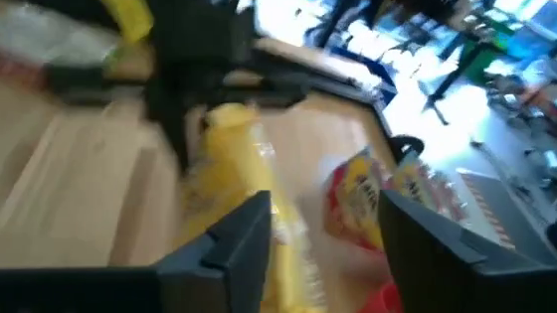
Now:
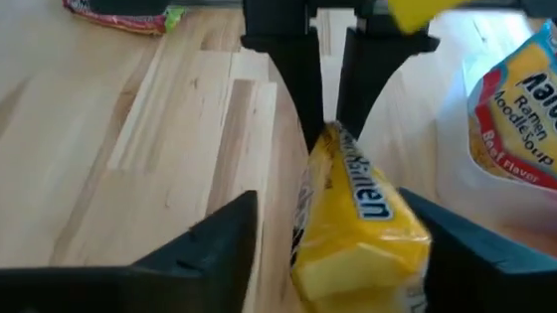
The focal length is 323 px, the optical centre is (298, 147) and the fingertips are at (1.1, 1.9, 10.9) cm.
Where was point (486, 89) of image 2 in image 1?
[334, 181]
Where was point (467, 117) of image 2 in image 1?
[322, 198]
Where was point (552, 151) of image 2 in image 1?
[368, 225]
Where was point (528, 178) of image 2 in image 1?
[355, 242]
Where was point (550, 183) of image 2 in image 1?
[367, 246]
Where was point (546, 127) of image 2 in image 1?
[366, 210]
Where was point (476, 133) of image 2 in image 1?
[327, 210]
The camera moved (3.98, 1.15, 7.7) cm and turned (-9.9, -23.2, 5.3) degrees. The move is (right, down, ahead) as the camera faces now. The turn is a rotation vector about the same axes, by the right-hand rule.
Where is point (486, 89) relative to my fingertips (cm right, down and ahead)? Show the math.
Same point in image 1: (334, 181)
Lens distortion: small
Without the rotation = (334, 181) rotated by (9.9, 23.2, -5.3) degrees = (482, 114)
Disparity in y = 114 − 89 = 25 px
Pixels from centre = 114 − 147 = -33 px
Depth = (focal length × move down − pixels from centre × move ahead) ÷ disparity = (323 × 1.15 − (-33) × 7.7) ÷ 25 = (371.45 − (-254.1)) ÷ 25 = 625.55 ÷ 25 = 25.0 cm
Right of the camera = (x − centre x) × depth ÷ focal length = (486 − 298) × 25.0 ÷ 323 = 14.6 cm
Down from the camera = (y − centre y) × depth ÷ focal length = (89 − 147) × 25.0 ÷ 323 = -4.5 cm
Offset = (right, down, depth) − fingertips = (14.6, -4.5, 25.0) − (1.1, 1.9, 10.9) = (13.5, -6.4, 14.1) cm
Would the fingertips close on that exact spot? no
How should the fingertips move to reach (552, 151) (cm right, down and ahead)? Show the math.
Same point in image 1: (368, 225)
Lens distortion: small, but the point shifts too little to triangulate reliably
Estimated depth ≈ 20.6 cm
Right of the camera ≈ 16.4 cm
Down from the camera ≈ 0.3 cm
Offset = (right, down, depth) − fingertips = (16.4, 0.3, 20.6) − (1.1, 1.9, 10.9) = (15.3, -1.6, 9.7) cm
Would the fingertips close on that exact spot? no
